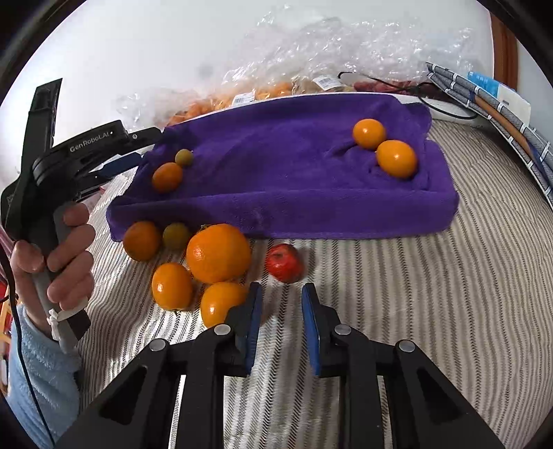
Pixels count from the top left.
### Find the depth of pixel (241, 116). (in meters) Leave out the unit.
0.281

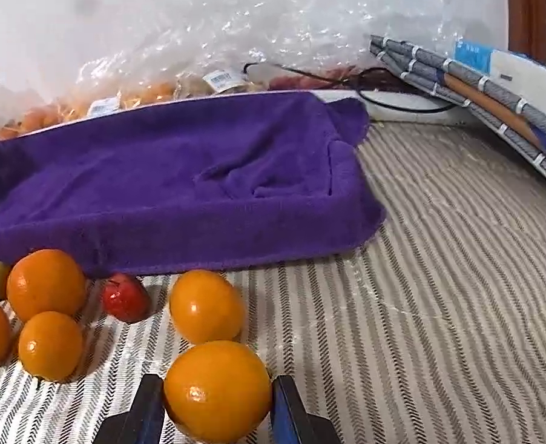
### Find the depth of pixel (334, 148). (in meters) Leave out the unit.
0.235

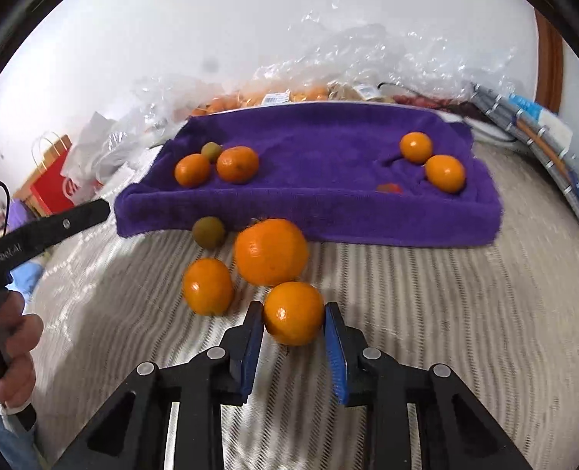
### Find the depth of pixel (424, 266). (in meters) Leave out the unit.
0.139

